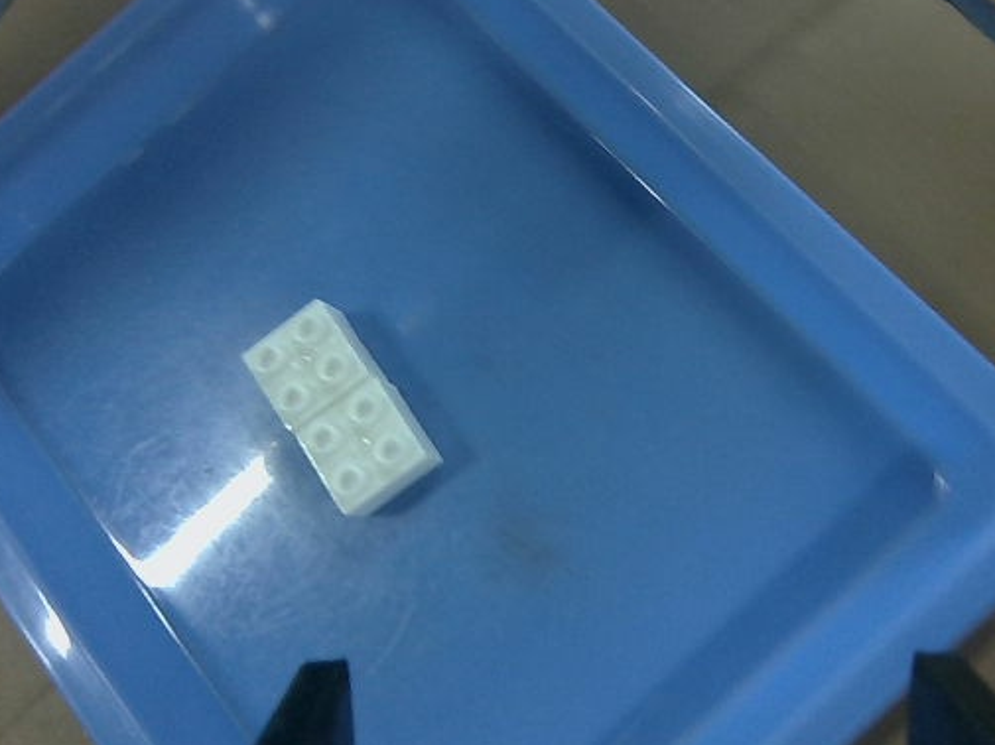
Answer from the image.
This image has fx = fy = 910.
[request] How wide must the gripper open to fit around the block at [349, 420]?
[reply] 4 cm
